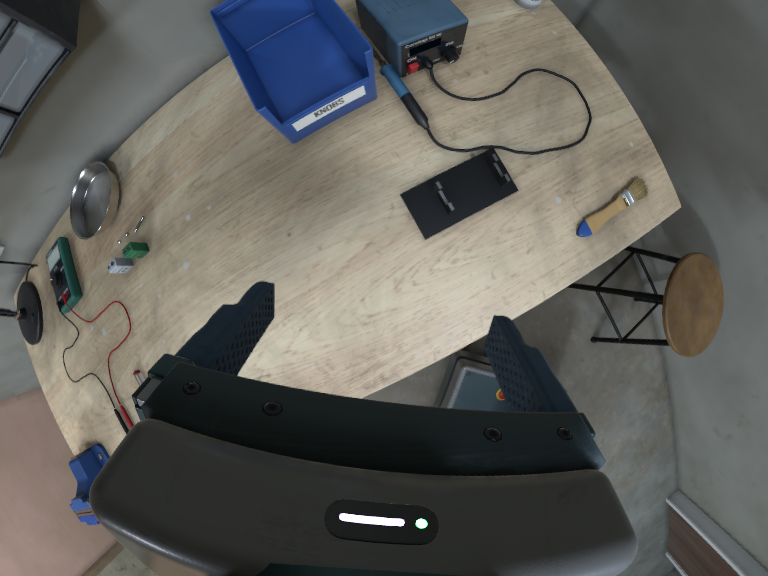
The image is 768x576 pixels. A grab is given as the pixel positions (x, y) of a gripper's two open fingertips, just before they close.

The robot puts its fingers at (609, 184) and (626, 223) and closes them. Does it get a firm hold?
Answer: Yes

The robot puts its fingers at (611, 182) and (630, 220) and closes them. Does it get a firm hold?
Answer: Yes

